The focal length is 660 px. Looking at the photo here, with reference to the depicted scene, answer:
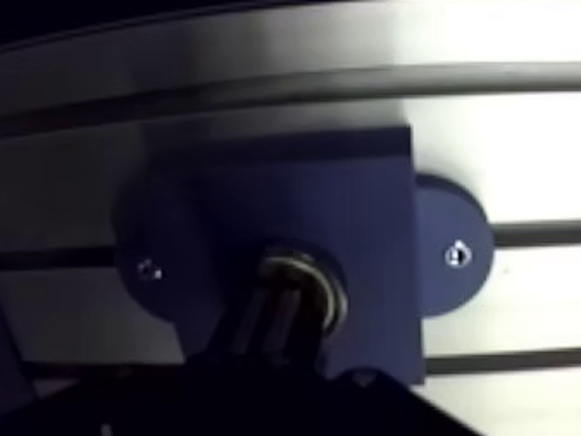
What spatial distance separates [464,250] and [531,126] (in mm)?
41

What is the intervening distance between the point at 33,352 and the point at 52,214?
66mm

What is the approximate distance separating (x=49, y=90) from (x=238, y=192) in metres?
0.075

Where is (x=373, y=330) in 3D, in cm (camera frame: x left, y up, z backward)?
(-2.3, -3.2, -18.6)

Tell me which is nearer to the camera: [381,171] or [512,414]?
[381,171]

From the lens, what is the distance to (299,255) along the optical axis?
0.576ft

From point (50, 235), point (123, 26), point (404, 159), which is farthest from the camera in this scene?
point (50, 235)

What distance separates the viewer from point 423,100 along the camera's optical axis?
18.2 cm

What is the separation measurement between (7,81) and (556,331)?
0.200 meters

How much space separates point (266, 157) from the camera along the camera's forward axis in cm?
17.7

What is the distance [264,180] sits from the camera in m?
0.173

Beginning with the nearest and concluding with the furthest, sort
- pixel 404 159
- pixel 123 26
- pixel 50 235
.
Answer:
pixel 404 159 < pixel 123 26 < pixel 50 235

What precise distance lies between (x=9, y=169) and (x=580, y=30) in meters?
0.185

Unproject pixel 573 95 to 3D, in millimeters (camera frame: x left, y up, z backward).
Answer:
(-79, 36, -174)

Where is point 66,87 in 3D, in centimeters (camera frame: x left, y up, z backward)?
(7.1, 4.1, -19.6)

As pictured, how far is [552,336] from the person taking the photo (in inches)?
8.19

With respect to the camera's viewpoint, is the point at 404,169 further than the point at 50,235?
No

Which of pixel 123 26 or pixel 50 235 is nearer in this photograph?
pixel 123 26

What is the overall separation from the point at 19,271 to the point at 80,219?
0.039m

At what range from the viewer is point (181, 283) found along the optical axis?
19.0 cm

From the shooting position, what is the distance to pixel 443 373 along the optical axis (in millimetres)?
224

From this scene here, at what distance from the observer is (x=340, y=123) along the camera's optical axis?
7.40 inches

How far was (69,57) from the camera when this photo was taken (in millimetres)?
192
